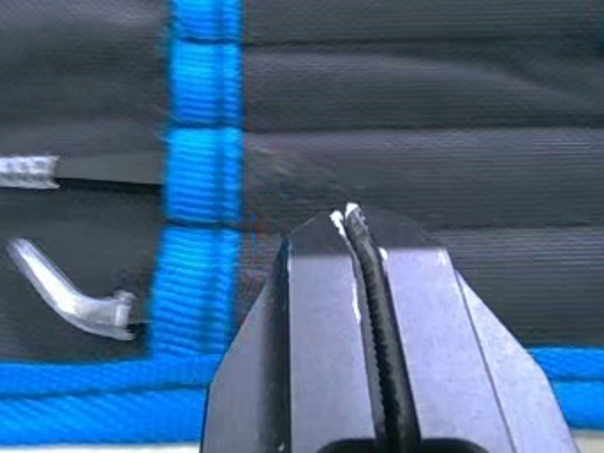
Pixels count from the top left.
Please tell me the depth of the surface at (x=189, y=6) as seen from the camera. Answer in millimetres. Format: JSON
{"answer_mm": 134}
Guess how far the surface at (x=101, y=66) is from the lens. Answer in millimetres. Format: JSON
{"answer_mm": 131}
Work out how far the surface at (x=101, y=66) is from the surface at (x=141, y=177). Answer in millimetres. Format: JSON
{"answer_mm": 28}
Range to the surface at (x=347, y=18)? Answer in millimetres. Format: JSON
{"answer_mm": 131}
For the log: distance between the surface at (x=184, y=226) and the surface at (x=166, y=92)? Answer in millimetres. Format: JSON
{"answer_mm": 29}
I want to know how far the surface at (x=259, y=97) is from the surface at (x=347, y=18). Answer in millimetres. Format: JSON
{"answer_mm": 25}
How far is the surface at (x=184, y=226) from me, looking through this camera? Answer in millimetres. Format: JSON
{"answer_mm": 112}
